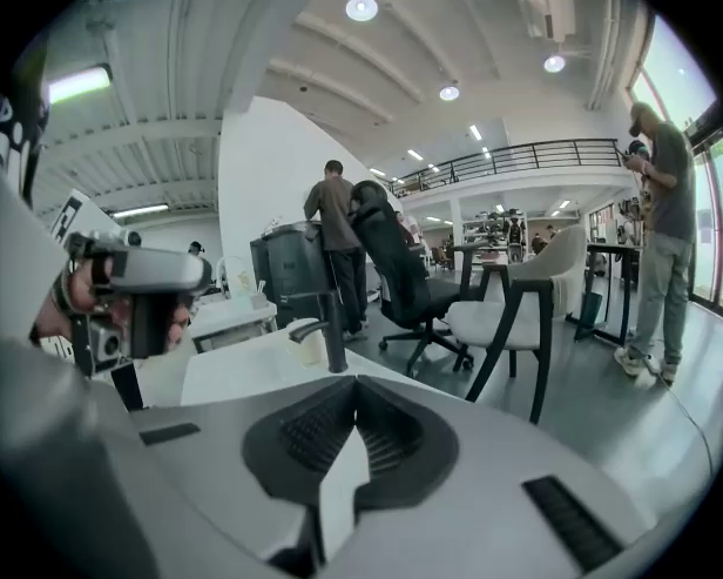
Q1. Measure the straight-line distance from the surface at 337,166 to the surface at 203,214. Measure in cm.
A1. Around 397.1 centimeters

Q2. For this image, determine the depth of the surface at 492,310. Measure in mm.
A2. Around 664 millimeters

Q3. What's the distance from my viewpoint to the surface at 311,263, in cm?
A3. Around 137.3 centimeters

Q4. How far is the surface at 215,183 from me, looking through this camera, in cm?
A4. Around 243.0 centimeters

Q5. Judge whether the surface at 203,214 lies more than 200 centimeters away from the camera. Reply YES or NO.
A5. YES

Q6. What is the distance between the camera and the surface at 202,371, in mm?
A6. Around 359 millimeters

